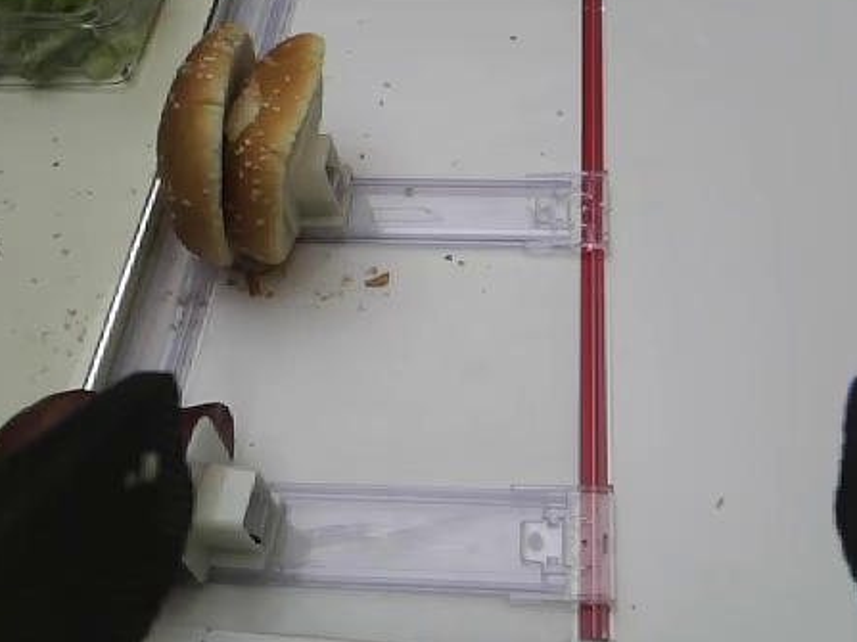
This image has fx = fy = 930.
Point the gripper at the red strip: going by the camera picture, up or down? Use a full sentence.
As shown by the wrist cam, the gripper reaches the red strip in aim by moving down.
Would lining up on the red strip mean heading right? Reply YES or NO.
YES
Tool tip moves 9 centimeters along its heading. Still short of the red strip afterwards? Reply YES or NO.
YES
